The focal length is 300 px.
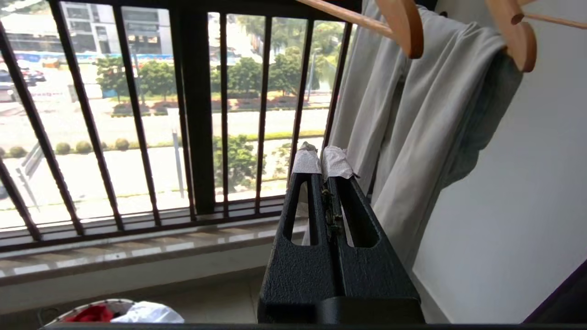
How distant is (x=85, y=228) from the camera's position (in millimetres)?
1129

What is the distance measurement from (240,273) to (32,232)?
791 mm

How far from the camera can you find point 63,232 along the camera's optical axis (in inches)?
43.83

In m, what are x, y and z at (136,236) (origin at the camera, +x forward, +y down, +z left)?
(1.173, 0.277, 0.628)

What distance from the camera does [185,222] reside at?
1.20 meters

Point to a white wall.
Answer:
(527, 206)

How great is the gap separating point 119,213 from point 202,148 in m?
0.43

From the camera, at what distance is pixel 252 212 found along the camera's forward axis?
1277 millimetres

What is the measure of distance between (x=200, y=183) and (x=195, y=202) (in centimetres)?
9.7

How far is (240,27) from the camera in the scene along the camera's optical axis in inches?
34.83

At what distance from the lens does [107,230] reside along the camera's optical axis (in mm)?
1142

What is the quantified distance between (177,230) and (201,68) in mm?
662

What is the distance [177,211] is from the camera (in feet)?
3.98

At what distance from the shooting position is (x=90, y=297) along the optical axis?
3.808 feet

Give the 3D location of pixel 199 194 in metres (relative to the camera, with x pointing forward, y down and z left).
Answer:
(1.173, 0.109, 0.377)
